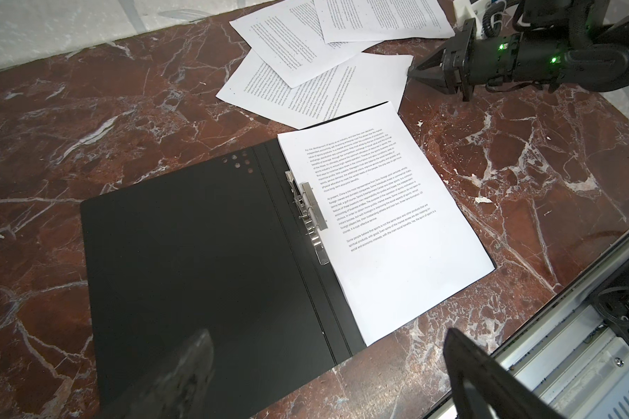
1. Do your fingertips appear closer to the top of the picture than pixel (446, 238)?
No.
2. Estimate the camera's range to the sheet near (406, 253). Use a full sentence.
Seen from the camera, the sheet near (406, 253) lies at a depth of 326mm.
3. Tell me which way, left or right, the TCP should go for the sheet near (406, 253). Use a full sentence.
Relative to the gripper, the sheet near (406, 253) is on the right.
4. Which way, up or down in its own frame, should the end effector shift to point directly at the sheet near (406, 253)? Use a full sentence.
In the gripper's frame, pointing straight at the sheet near (406, 253) requires the gripper to move down.
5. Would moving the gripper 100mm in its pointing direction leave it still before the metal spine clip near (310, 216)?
yes
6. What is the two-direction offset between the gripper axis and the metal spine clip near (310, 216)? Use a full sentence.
The in-plane displacement from the gripper axis to the metal spine clip near (310, 216) amounts to 19mm left and 71mm down.
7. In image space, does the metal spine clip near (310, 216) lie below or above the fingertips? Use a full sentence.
In the picture, the metal spine clip near (310, 216) is above the fingertips.
